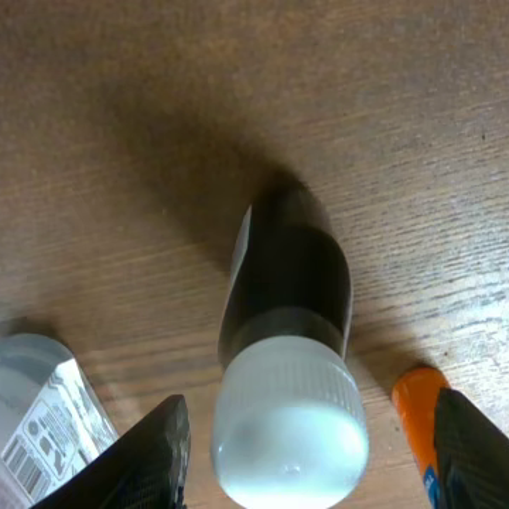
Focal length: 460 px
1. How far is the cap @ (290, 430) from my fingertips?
1.7 cm
